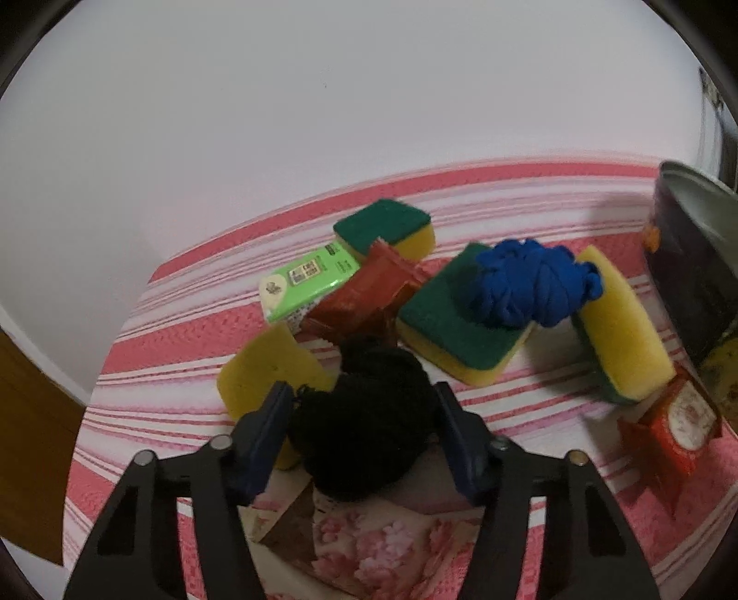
Could you estimate how much farther the surface at (x=453, y=132) is from the camera than the surface at (x=560, y=211) (centimeters)?
=> About 9.5 cm
What's the camera's distance to the surface at (x=360, y=531) (centimeters)?
=> About 8.0 cm
Please determine whether the surface at (x=377, y=182) is closer to the camera than the surface at (x=149, y=261).
=> Yes
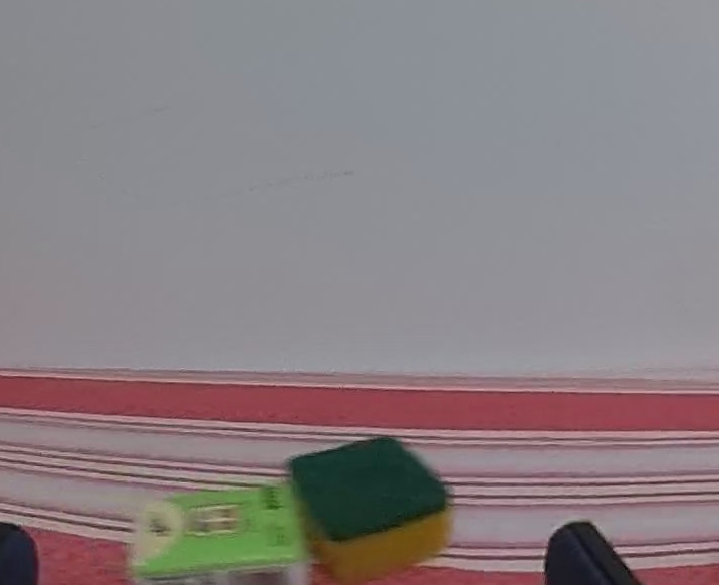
Could you estimate how much farther the surface at (x=617, y=135) is from the camera than the surface at (x=513, y=579) (centimeters)?
=> About 13.2 cm
What's the camera's distance to the surface at (x=645, y=370) (centimeters)?
=> About 41.3 cm
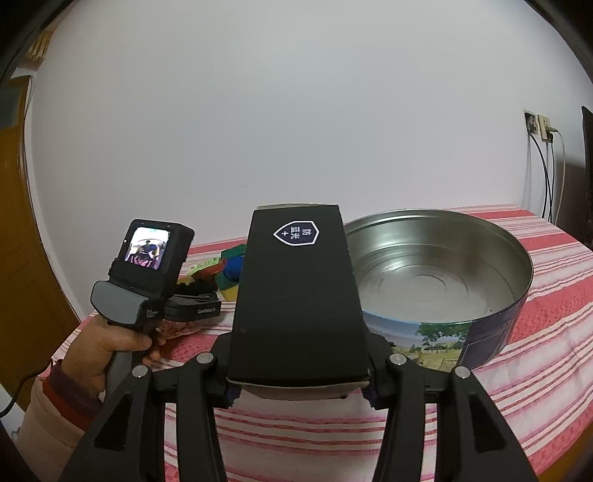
Could you estimate how much farther the surface at (x=382, y=205) is from the camera than the surface at (x=297, y=415) (centimeters)?
=> About 38.8 cm
What's the camera's distance to the surface at (x=327, y=316) (centimeters)?
=> About 7.9 cm
